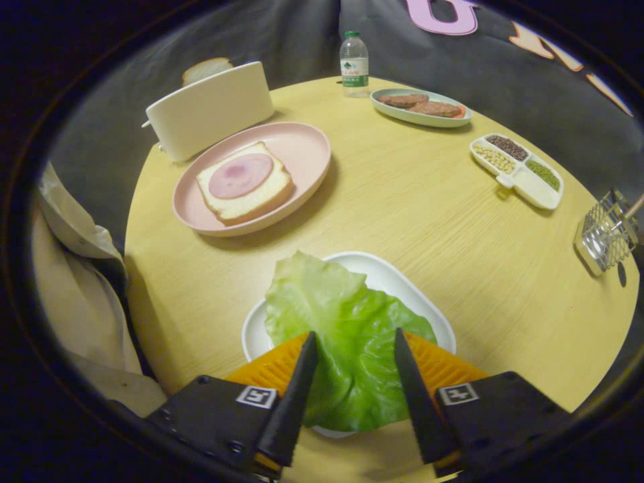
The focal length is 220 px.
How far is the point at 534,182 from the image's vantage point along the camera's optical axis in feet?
0.610

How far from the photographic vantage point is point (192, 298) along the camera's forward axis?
7.72 inches

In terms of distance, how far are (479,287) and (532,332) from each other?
0.086 m

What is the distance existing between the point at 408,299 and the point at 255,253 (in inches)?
5.95

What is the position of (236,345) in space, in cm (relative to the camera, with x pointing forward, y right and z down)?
(16.5, -8.1, 10.2)

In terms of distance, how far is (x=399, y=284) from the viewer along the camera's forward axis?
172 millimetres

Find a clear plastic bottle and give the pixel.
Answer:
[354,63]

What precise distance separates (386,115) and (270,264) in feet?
1.194

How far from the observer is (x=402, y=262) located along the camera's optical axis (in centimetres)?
18.6

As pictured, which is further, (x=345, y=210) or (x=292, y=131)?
(x=292, y=131)

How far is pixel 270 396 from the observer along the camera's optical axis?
0.064 m

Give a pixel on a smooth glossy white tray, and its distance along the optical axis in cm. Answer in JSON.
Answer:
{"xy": [395, 272], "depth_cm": 17.7}

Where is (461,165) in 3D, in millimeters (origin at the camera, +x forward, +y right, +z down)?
(239, 184, -124)

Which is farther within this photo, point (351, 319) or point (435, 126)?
point (435, 126)

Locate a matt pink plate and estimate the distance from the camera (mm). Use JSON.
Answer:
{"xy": [300, 150], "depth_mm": 269}

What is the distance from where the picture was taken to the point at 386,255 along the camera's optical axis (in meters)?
0.193

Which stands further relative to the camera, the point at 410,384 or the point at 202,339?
the point at 202,339

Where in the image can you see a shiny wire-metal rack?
(606, 231)

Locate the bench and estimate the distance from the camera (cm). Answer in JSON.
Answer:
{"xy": [422, 215], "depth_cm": 20.9}

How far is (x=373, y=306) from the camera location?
136 mm

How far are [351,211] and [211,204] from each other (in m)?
0.154

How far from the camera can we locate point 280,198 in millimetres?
216

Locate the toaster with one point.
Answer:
(210, 111)
